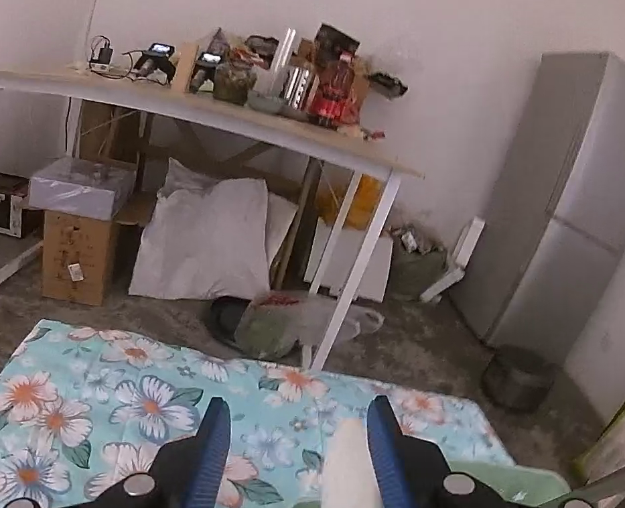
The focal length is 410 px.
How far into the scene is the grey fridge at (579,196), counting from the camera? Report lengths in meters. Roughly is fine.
It's about 1.64m away.

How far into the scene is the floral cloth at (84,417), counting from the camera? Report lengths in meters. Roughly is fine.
It's about 0.28m away.

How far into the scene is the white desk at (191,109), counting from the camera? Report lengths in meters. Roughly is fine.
It's about 0.87m away.

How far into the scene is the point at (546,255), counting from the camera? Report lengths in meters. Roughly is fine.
It's about 1.74m away.

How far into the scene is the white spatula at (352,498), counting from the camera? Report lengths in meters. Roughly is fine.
It's about 0.13m away.

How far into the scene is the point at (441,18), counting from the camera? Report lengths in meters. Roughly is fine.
It's about 1.91m away.

